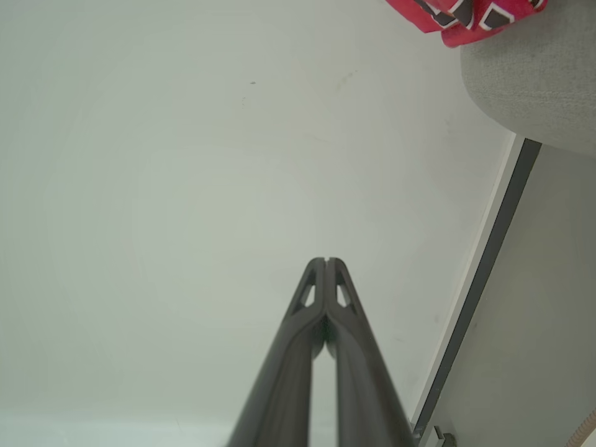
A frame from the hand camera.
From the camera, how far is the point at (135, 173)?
63.4 centimetres.
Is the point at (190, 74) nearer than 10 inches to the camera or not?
No.
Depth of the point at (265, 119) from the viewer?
58.5 centimetres.
